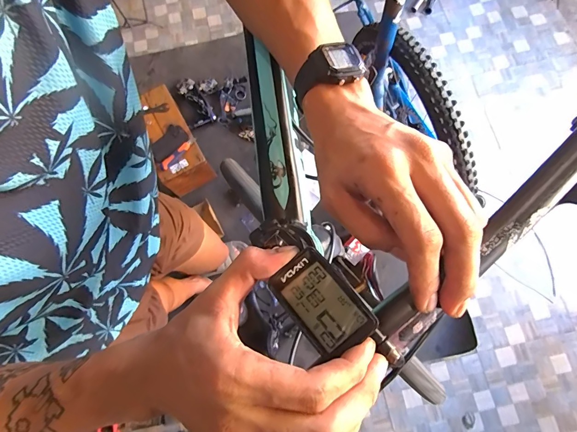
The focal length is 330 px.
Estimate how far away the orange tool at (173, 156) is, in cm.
134.5
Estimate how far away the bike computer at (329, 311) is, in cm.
20.3
